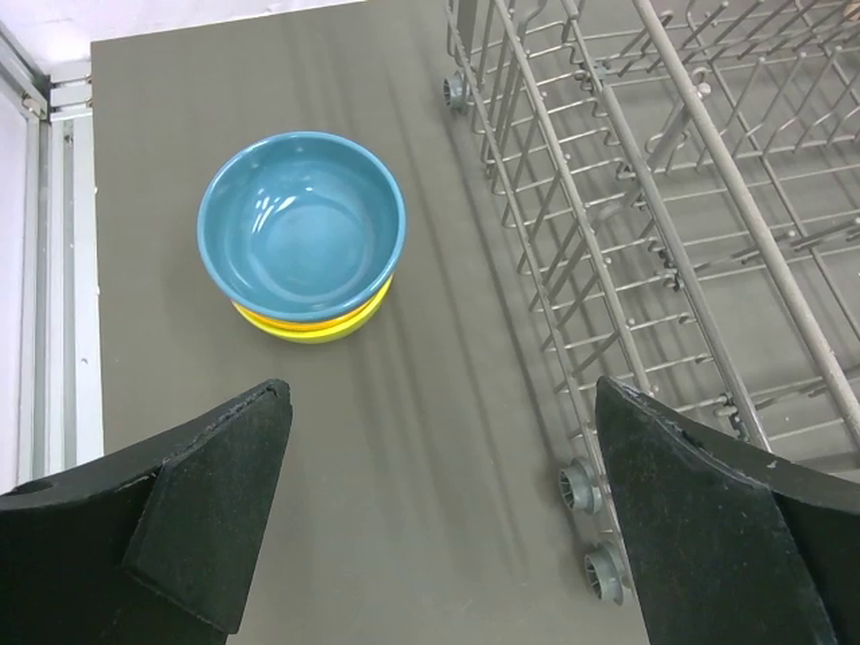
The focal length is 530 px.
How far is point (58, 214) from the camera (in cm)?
43.6
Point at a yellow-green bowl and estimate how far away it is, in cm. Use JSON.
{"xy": [288, 325], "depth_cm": 30.1}
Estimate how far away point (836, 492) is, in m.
0.070
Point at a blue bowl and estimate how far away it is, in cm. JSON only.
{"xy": [303, 215], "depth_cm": 33.4}
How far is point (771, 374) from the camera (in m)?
0.384
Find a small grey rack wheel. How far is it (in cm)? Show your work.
Location: (578, 484)
Edges: (571, 463), (587, 513)
Apparent span = sqrt((587 - 571)^2 + (513 - 463)^2) = 52 px
Real span ≈ 3.2 cm
Depth = focal length * real span / apparent span = 530 * 3.2 / 52 = 32.6 cm
